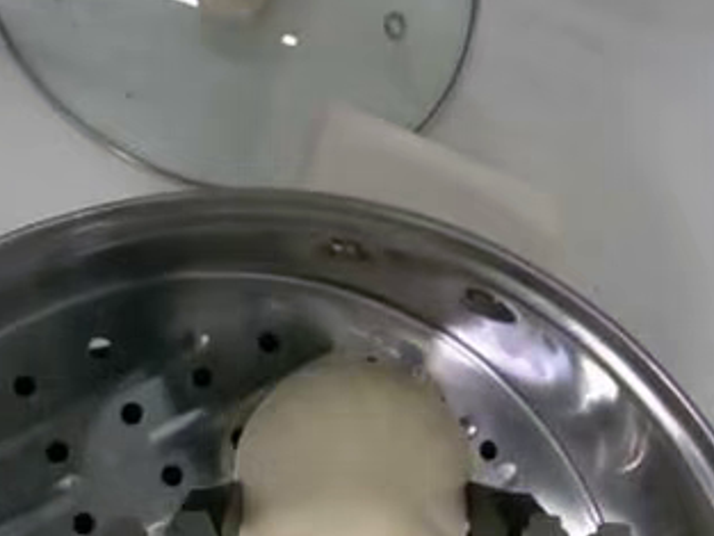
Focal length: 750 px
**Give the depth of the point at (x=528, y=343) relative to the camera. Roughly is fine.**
26 centimetres

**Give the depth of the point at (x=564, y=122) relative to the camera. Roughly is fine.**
47 centimetres

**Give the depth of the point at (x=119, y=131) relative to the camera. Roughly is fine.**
39 centimetres

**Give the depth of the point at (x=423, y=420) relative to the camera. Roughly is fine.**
23 centimetres

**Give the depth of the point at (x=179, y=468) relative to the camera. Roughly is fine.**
25 centimetres

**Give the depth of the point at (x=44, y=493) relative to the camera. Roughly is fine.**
24 centimetres

